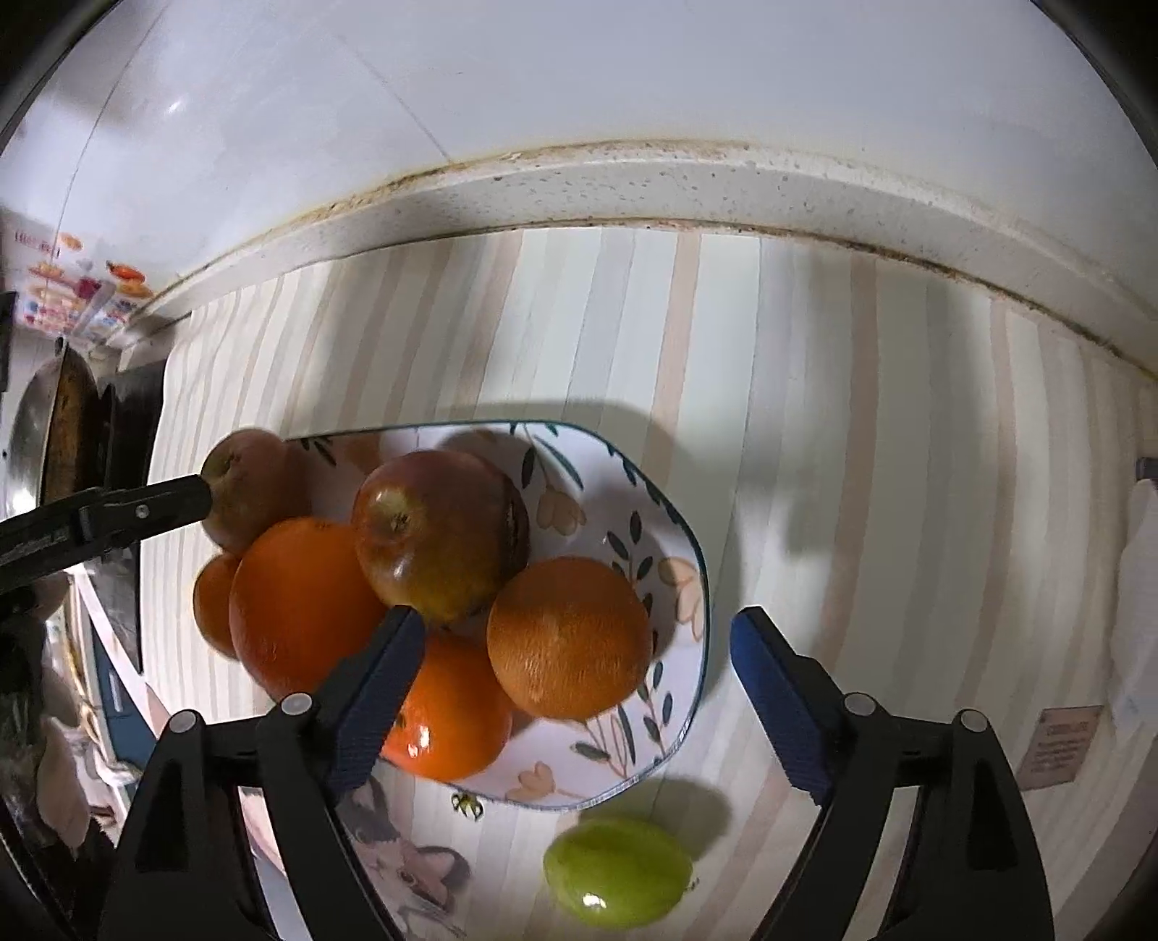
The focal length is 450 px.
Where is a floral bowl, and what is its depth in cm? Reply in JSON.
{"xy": [652, 507], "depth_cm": 15.1}
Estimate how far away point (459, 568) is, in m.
0.137
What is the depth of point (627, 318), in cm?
19.0
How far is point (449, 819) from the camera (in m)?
0.188
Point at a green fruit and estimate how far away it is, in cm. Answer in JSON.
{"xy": [619, 873], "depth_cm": 12.1}
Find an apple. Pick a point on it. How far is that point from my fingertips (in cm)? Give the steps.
Where the fingertips would meet: pixel (579, 614), depth ~ 12.9 cm
Apple: pixel (435, 536), depth ~ 13.4 cm
Forward = object depth - fingertip depth = 13.4 - 12.9 = 0.5 cm
Right of the fingertips ~ -4.5 cm
Down from the fingertips ~ -2.2 cm
Distance = sqrt(forward**2 + right**2 + down**2) = sqrt(0.5**2 + (-4.5)**2 + (-2.2)**2) = 5.0 cm
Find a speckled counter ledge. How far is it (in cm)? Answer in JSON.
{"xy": [652, 189], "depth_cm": 16.9}
